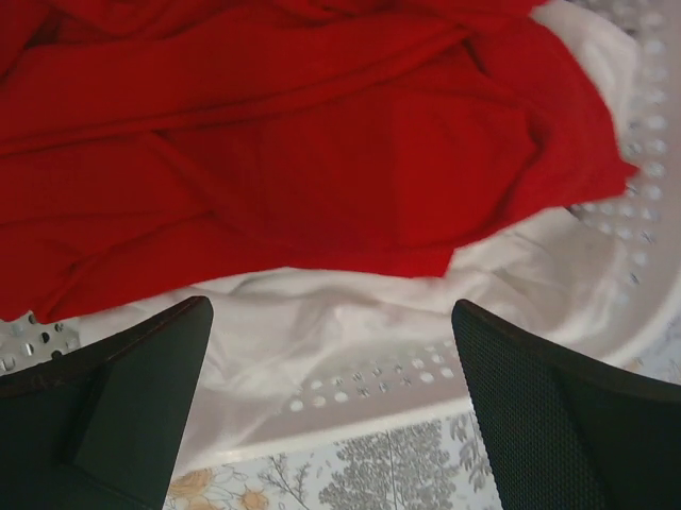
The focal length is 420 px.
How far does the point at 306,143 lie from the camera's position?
6.88 inches

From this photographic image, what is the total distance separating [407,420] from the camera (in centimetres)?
20.6

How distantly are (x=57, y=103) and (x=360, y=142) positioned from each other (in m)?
0.120

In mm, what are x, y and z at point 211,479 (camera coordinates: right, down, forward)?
(-86, 158, 295)

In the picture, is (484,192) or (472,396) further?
(484,192)

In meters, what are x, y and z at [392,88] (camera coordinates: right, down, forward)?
(0.025, -0.072, 0.175)

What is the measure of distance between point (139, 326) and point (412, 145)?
12.9 centimetres

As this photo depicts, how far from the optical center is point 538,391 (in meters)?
0.086

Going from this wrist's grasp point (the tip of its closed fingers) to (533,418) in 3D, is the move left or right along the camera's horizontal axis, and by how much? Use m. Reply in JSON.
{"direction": "right", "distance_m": 0.045}

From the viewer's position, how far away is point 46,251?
0.164 meters

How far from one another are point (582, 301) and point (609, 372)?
0.529 ft

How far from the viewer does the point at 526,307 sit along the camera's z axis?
23.6cm

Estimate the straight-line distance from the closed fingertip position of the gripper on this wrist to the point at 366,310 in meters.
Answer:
0.077

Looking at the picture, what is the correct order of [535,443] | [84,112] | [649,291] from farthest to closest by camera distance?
1. [649,291]
2. [84,112]
3. [535,443]

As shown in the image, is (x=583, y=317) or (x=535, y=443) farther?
(x=583, y=317)

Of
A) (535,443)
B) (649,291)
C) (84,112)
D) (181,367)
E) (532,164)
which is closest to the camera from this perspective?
(535,443)

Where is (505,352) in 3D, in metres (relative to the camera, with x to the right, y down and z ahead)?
(0.043, 0.023, 0.103)

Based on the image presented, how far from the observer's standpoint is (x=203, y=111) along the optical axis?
0.167 m

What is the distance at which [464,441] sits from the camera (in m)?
0.313

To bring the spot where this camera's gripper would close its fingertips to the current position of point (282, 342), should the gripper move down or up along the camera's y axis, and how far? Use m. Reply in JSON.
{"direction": "down", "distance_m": 0.025}

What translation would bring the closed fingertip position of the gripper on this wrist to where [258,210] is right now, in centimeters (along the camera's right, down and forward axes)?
(-3.0, -3.9, 3.0)

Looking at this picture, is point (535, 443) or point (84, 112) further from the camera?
point (84, 112)

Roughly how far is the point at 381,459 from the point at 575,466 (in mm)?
260

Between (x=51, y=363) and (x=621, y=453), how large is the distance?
0.106 metres

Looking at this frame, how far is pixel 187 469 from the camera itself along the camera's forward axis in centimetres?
19.3

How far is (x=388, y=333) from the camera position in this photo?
22.8 cm

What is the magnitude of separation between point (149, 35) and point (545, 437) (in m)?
0.193
